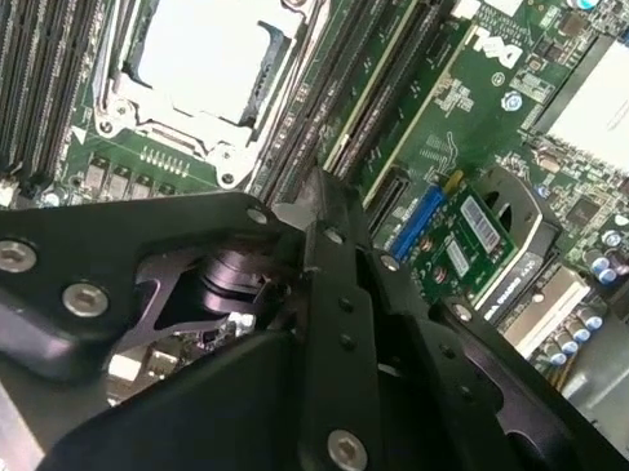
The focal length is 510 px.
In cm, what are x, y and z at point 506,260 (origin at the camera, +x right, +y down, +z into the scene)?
(6.3, 0.8, 16.9)

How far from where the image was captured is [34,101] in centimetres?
20.5

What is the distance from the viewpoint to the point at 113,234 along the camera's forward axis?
8.8 centimetres

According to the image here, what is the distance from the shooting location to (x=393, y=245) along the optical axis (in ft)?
0.800

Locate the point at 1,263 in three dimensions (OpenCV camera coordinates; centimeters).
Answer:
(-4.5, 0.4, 7.1)

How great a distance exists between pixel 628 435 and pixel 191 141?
23.9 centimetres

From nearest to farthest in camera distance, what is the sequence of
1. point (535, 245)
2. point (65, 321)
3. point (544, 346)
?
1. point (65, 321)
2. point (535, 245)
3. point (544, 346)

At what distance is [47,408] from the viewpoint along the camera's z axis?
0.220ft

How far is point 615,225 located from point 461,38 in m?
0.132

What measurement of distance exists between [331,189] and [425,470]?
93 mm

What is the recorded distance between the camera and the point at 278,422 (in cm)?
7.3

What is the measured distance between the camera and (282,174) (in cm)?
22.6

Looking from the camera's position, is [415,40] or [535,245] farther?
[415,40]

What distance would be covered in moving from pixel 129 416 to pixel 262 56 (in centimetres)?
16.1

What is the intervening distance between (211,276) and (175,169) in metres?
0.125

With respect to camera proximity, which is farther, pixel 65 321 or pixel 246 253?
pixel 246 253

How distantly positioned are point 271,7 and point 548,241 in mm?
128

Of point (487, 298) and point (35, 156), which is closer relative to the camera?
point (487, 298)

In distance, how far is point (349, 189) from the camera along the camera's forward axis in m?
0.163

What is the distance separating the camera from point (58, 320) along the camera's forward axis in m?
0.068

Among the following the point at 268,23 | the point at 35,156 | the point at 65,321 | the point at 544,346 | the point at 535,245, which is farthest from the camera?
the point at 544,346

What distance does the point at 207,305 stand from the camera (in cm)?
11.0

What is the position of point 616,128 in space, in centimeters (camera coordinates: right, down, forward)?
(12.1, -4.3, 20.8)
